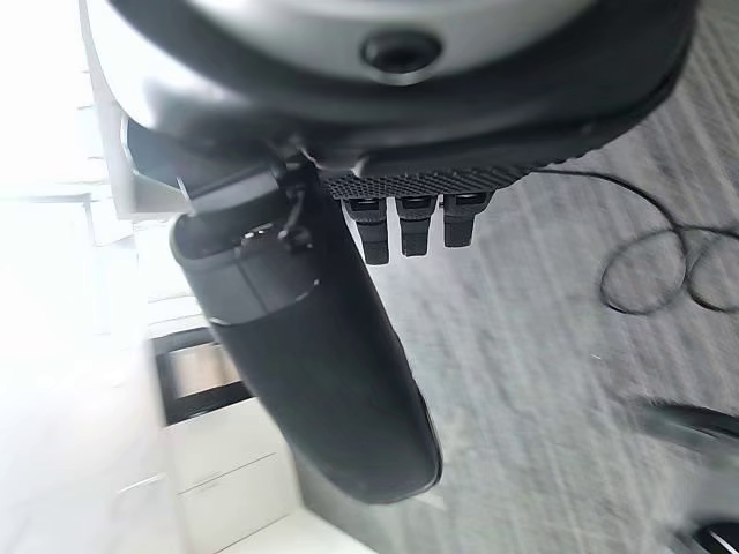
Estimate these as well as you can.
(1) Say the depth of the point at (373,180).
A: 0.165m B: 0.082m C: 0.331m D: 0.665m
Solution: B
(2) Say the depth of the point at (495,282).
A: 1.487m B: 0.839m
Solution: B
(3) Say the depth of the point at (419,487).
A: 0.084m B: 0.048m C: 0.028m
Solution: A
